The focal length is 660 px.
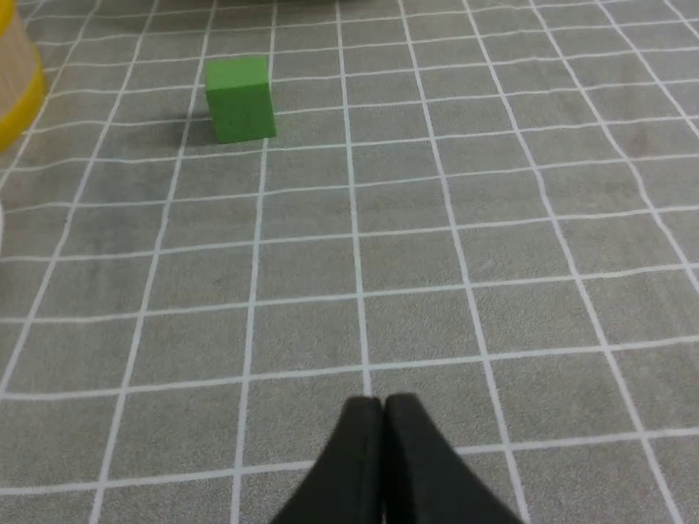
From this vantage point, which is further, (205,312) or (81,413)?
(205,312)

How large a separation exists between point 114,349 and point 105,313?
24mm

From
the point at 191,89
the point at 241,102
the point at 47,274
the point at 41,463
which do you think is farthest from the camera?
the point at 191,89

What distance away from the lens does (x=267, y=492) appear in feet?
0.77

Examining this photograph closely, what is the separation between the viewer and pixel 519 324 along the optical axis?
282 mm

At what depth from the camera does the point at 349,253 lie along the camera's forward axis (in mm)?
322

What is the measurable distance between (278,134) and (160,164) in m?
0.07

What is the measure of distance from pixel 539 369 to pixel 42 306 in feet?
0.73

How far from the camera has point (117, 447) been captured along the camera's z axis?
25.1cm

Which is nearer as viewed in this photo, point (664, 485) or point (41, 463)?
point (664, 485)

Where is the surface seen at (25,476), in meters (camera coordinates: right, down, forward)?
(-0.120, 0.079, 0.245)

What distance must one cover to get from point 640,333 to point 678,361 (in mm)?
18

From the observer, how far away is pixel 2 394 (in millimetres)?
270

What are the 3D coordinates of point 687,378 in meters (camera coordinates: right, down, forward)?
(0.132, 0.045, 0.257)

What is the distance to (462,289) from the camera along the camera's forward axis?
0.30 m

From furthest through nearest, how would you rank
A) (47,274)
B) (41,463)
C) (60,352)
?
(47,274) → (60,352) → (41,463)

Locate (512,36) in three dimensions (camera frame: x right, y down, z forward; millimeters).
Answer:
(116, -161, 476)

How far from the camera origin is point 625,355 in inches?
10.51

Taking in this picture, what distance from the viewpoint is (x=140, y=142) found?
1.328 ft

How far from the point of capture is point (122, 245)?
0.34m

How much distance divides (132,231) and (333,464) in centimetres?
28.0

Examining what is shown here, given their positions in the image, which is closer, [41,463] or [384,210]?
[41,463]

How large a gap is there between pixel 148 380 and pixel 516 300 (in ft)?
0.53
